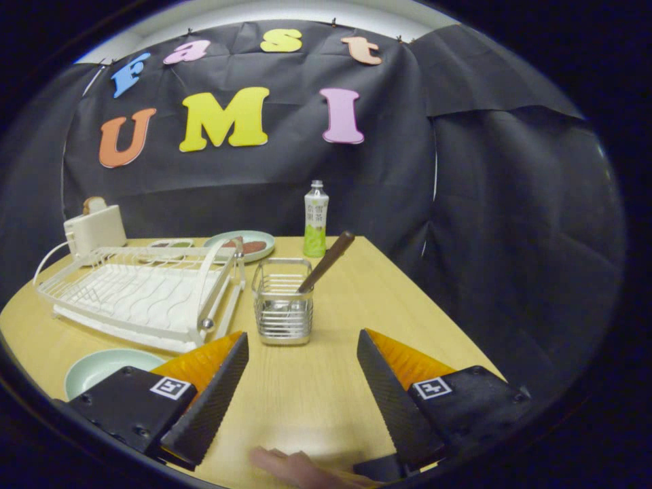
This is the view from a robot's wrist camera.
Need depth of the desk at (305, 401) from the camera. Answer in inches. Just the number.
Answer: 6.9
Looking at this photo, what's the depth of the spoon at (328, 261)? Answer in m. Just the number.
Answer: 0.232
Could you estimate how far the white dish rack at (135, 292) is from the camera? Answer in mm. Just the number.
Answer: 297
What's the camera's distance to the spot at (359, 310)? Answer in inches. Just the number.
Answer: 14.4
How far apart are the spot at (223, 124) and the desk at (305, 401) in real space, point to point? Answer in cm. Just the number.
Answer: 93.3
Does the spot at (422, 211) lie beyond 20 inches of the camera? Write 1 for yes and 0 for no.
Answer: 1
